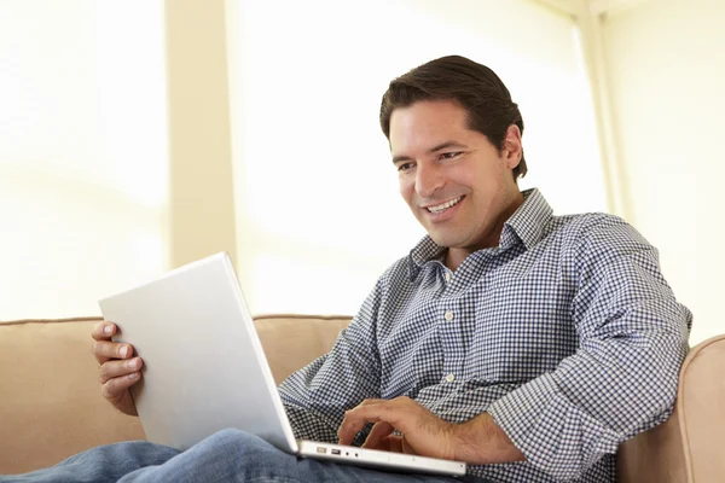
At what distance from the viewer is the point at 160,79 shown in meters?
2.43

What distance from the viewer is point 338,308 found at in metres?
2.83

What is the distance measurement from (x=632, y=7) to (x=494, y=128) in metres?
3.09

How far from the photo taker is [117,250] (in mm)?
2258

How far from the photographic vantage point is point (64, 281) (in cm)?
213

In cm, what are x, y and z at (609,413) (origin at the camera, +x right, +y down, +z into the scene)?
(33, 23, 105)

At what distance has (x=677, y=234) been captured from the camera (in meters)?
3.96

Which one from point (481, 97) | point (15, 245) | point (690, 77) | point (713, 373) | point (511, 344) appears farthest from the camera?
point (690, 77)

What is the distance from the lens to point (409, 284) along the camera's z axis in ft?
5.39

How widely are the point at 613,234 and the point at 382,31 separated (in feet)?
7.05

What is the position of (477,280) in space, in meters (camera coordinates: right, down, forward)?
(0.21, 0.07, 1.44)

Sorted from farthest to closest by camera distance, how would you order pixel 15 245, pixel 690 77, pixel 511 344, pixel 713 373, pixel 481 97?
1. pixel 690 77
2. pixel 15 245
3. pixel 481 97
4. pixel 511 344
5. pixel 713 373

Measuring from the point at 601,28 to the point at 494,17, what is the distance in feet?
2.93

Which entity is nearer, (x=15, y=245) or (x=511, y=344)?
(x=511, y=344)

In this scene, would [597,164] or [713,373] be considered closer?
[713,373]

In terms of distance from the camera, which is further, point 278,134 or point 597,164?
point 597,164

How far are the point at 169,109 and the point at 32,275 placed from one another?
26.2 inches

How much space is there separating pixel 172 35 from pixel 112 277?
2.57 ft

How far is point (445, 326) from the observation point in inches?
55.7

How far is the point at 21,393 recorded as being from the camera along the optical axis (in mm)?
1516

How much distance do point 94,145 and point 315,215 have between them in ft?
2.69

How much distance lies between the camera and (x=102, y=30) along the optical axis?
232 cm

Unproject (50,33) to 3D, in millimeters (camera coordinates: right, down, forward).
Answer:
(-862, -575, 2189)
